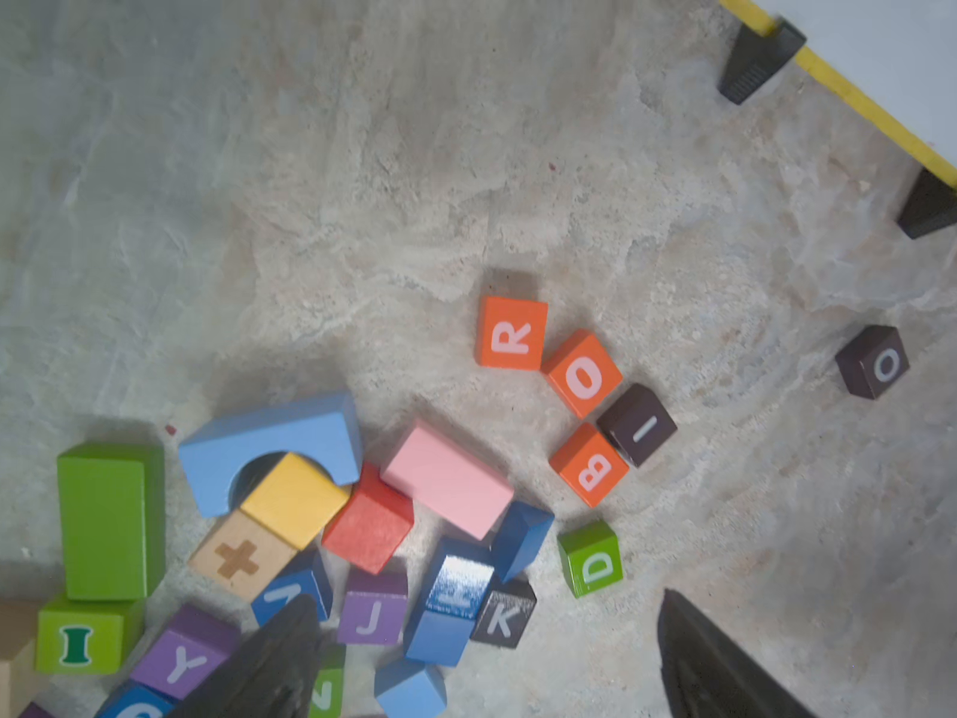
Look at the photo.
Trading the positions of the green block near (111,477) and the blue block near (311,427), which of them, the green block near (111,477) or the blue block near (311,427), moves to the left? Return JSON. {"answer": "the blue block"}
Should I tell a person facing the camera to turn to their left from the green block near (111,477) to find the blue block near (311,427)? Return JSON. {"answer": "yes"}
